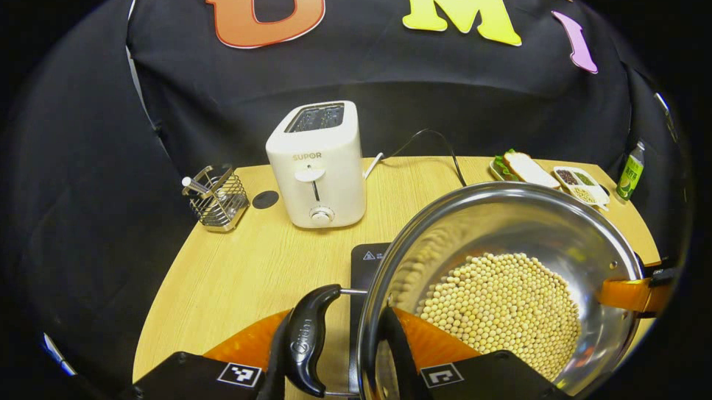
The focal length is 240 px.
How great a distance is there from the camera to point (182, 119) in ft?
1.430

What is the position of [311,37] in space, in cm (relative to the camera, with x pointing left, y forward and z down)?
(8.7, 37.3, -38.7)

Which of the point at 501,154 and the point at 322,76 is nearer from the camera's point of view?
the point at 322,76

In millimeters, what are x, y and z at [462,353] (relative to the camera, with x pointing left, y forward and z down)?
(-45, 71, 72)

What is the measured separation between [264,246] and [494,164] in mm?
462

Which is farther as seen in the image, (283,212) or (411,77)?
(411,77)

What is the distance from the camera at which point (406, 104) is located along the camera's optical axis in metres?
0.480

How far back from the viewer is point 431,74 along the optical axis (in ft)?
1.418

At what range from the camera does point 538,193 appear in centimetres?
16.2

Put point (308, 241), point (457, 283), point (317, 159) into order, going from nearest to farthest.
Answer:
point (457, 283), point (317, 159), point (308, 241)

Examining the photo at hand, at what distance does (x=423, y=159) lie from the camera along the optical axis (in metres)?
0.491

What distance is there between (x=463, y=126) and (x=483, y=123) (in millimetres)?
57

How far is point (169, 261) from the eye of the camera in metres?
0.466

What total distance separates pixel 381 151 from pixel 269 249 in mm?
373

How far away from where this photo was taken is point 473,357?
0.062 metres

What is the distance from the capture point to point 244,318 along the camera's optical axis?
0.698ft

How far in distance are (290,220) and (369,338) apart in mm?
276

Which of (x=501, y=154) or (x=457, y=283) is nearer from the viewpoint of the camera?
(x=457, y=283)

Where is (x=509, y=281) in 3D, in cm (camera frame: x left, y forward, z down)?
(-13.9, 16.6, 8.1)

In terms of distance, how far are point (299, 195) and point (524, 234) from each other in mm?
258

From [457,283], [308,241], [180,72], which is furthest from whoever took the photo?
[180,72]

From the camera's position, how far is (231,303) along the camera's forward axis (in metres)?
0.228

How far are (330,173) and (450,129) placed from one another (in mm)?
392
